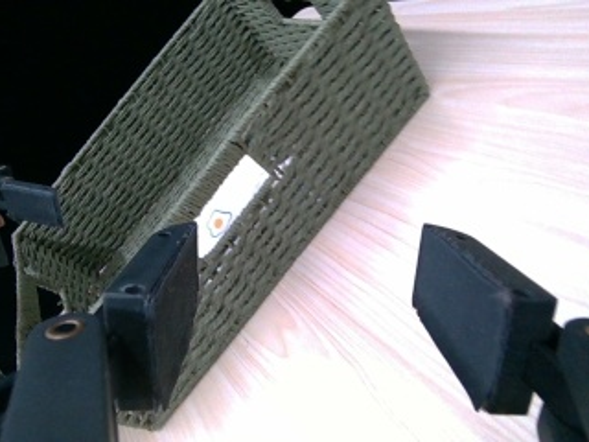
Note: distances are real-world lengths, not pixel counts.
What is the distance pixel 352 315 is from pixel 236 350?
10.8 centimetres

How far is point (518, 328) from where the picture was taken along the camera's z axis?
6.9 cm

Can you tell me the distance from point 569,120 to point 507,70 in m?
0.07

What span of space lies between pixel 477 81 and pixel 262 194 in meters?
0.20

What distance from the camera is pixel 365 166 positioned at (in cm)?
34.5

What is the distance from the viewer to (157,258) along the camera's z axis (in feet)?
0.25

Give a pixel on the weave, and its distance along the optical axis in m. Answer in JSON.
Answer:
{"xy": [308, 146], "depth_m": 0.305}

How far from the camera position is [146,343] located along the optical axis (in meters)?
0.07

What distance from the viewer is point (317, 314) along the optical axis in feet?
1.01

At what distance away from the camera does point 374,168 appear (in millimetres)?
351

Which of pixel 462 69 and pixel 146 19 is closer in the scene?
pixel 462 69

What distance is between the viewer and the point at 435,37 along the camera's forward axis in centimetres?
39.0

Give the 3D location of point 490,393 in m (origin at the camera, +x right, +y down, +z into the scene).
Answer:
(0.035, 0.031, 0.073)

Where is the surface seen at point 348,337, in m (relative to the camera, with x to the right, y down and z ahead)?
(0.038, 0.082, 0.284)

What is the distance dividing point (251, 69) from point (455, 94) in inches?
11.07

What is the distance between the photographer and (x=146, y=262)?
76 mm

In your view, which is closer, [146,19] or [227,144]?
[227,144]
